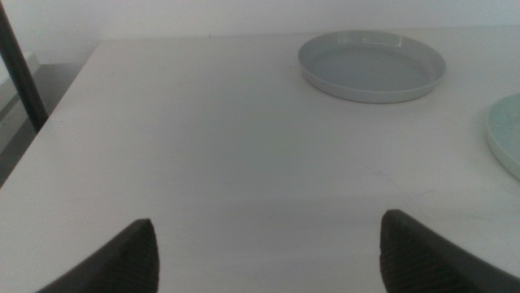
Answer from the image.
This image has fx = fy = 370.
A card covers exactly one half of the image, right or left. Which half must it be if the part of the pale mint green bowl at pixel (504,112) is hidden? right
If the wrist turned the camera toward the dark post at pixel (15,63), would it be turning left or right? left
